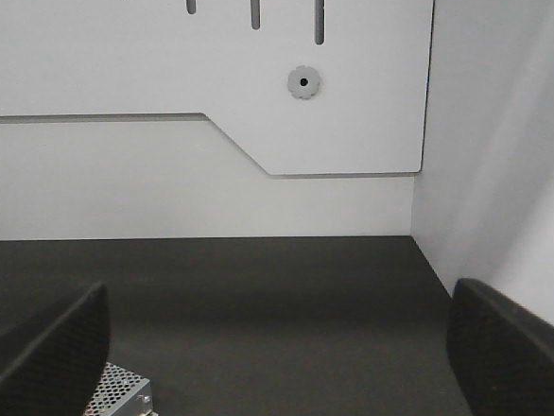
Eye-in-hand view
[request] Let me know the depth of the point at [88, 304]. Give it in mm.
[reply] It's 102 mm away.
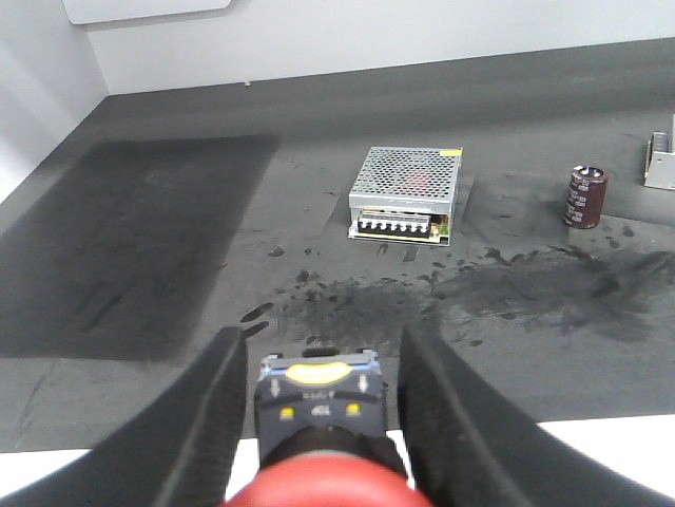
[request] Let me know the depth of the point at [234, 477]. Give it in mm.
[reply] It's 301 mm away.
